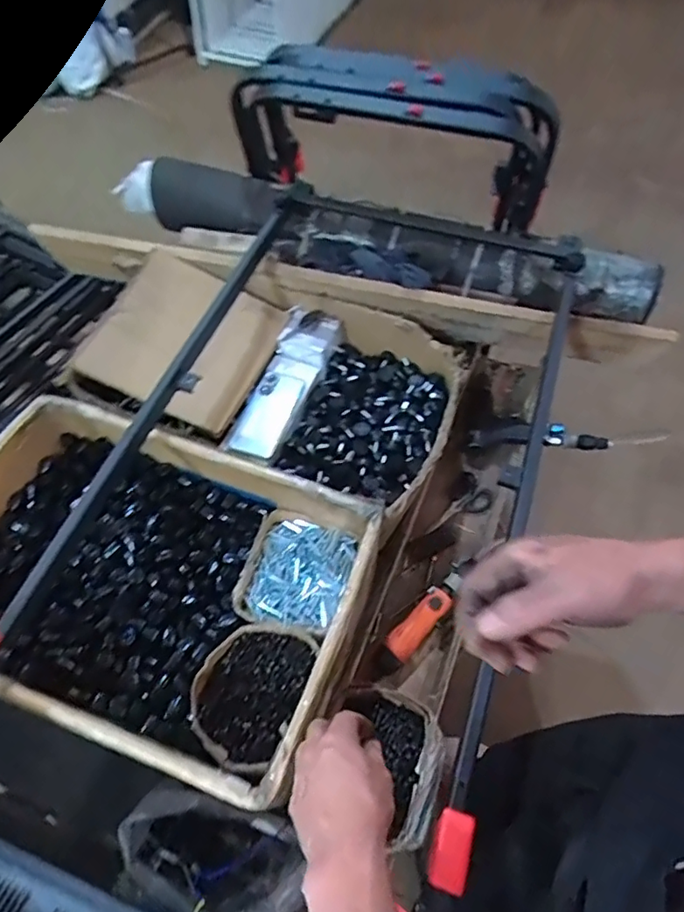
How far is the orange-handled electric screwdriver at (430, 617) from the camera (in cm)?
81.4
